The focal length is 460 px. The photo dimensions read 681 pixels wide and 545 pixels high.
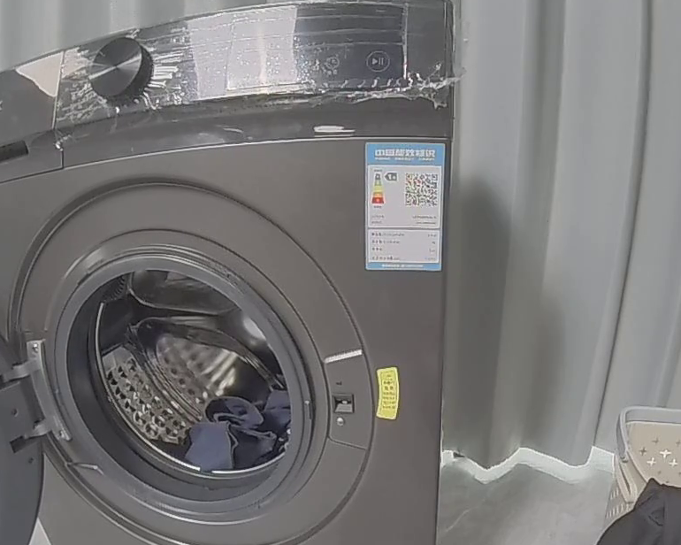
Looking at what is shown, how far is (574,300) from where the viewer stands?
972 mm

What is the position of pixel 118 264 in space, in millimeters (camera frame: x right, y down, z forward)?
(-232, -15, 472)

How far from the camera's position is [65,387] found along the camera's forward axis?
0.520 meters

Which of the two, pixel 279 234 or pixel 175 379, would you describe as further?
pixel 175 379

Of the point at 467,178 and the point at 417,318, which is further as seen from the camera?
the point at 467,178

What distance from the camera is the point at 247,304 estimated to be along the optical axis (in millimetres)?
451

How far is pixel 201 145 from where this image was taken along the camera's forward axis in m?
0.428

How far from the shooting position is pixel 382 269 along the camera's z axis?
41.9cm

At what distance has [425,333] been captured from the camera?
422 millimetres

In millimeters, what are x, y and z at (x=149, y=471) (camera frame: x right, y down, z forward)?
(-266, 252, 563)

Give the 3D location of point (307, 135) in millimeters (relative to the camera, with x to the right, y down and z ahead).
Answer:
(-30, -120, 409)

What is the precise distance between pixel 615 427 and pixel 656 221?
0.533 meters

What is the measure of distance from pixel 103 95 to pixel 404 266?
325 millimetres

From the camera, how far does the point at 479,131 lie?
94.8 cm

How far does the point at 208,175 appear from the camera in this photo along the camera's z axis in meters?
0.434

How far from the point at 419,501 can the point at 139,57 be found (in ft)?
1.733

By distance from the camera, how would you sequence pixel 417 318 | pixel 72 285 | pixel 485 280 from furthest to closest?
1. pixel 485 280
2. pixel 72 285
3. pixel 417 318

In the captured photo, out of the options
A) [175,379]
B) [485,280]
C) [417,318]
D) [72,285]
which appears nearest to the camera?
[417,318]

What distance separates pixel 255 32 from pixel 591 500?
1.103 meters

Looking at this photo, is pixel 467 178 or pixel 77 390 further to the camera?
pixel 467 178

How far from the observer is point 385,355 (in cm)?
43.4

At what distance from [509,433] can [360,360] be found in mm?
777

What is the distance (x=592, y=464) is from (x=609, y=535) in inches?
26.10
